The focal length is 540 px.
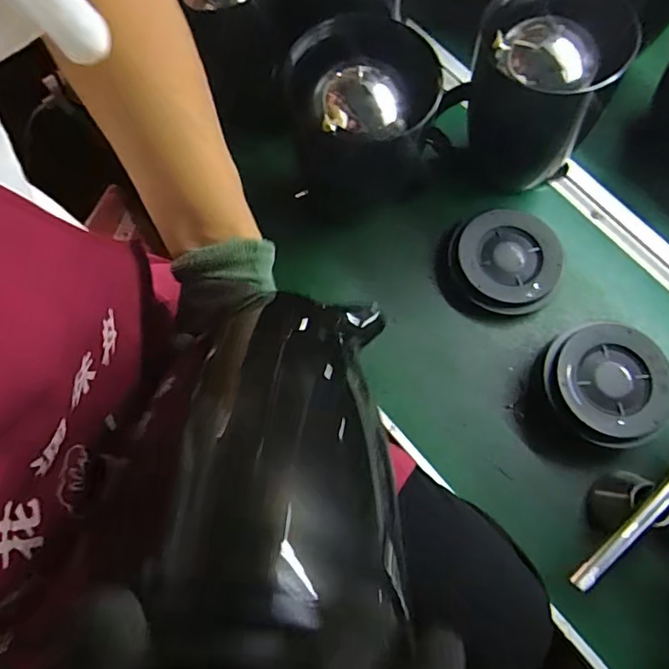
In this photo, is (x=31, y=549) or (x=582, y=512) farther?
(x=582, y=512)

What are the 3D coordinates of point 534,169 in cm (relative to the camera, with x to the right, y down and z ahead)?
(22.1, -18.2, 59.2)

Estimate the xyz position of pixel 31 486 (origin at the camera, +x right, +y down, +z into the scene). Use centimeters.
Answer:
(-13.8, 6.9, 24.3)

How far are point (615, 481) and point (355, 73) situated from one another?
44.9cm

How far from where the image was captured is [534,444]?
53.0 cm

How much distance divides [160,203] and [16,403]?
0.171m

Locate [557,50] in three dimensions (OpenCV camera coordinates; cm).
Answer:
(20.2, -25.7, 48.7)

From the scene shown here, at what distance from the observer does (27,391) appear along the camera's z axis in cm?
20.6

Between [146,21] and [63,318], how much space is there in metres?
0.184

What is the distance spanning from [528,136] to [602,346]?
0.758ft

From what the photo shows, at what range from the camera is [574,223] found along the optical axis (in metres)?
0.614

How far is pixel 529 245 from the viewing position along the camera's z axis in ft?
1.889

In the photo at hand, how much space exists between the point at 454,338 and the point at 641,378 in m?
0.180

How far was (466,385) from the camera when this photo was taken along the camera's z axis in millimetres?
558

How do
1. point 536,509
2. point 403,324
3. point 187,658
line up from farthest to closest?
point 403,324, point 536,509, point 187,658

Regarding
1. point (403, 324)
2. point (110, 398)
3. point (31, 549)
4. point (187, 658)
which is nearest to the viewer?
point (187, 658)

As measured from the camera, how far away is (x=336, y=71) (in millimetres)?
477

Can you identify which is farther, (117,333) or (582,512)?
(582,512)

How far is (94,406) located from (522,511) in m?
0.405

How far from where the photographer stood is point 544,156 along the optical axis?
574 millimetres

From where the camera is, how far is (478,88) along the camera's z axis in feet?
1.759

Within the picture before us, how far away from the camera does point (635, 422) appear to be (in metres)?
0.497

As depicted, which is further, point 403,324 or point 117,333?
point 403,324
